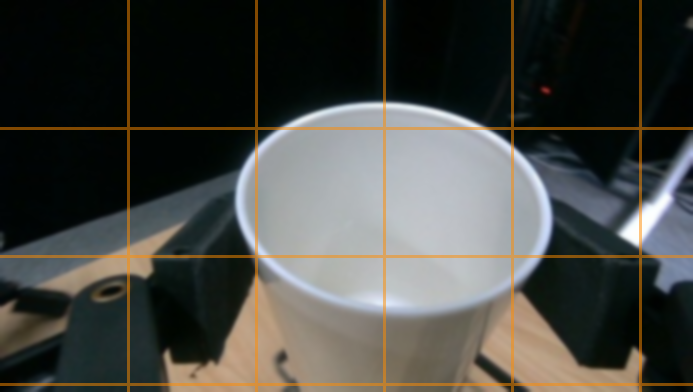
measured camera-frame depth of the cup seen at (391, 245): 0.14 meters
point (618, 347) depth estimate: 0.07 meters
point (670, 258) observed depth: 1.29 meters
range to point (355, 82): 1.25 meters
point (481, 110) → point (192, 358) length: 1.49 meters
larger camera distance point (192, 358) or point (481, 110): Point (481, 110)
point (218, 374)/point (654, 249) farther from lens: Point (654, 249)
